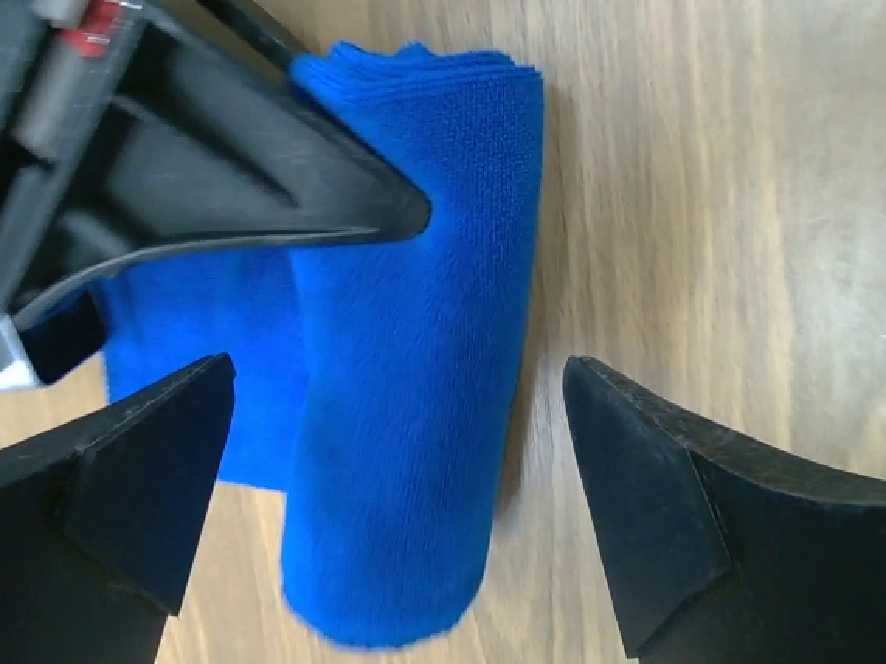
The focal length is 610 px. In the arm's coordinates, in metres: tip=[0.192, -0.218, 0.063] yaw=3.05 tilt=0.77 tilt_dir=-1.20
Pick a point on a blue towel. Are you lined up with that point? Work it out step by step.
Blue towel: pixel (374, 352)
Where the gripper would land if lowered straight down: (402, 363)
Gap right in the picture ≈ -0.007 m
Gap up in the picture ≈ 0.002 m
Picture right, in the arm's axes = (cos(yaw), sin(yaw)) = (cos(3.05), sin(3.05)) = (-0.996, 0.091)
Picture up, in the arm's axes = (-sin(yaw), cos(yaw)) = (-0.091, -0.996)
Move = gap right × picture right + gap up × picture up = -0.007 × (-0.996, 0.091) + 0.002 × (-0.091, -0.996) = (0.007, -0.003) m
Target = tip + move = (0.192, -0.218) + (0.007, -0.003) = (0.199, -0.221) m
Distance to move = √(0.007² + (-0.003)²) = 0.008 m
Lined up (within 0.02 m)? 0.008 < 0.02, so yes
